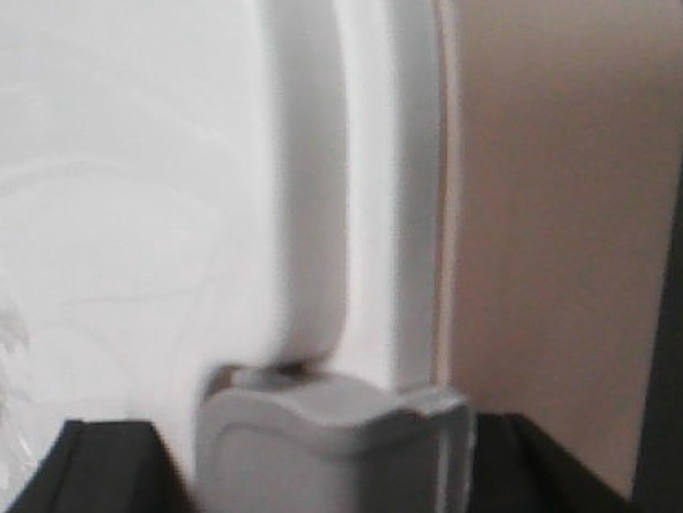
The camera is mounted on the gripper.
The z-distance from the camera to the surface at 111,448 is 4 inches.
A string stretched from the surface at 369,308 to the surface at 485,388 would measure 1 inch.
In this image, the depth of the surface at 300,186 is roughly 3 inches.
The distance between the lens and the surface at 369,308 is 4 inches.
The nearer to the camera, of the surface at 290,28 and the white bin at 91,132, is the surface at 290,28.
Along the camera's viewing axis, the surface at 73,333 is 5 inches out.
